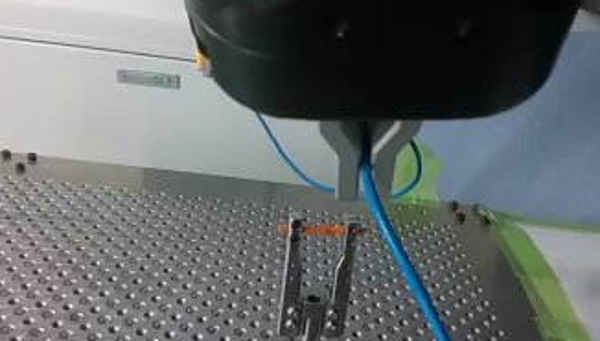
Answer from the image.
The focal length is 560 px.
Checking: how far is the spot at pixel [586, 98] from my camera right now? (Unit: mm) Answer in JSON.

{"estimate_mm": 948}

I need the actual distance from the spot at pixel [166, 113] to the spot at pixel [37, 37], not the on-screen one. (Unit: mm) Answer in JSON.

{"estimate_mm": 269}

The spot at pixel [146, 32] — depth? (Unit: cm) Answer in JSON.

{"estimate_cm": 116.7}

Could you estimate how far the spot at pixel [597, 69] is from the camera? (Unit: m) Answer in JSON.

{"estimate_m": 0.990}

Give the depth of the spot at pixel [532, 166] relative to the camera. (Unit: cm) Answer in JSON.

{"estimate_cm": 87.2}

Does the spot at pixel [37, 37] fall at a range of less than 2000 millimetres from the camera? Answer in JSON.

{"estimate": true}

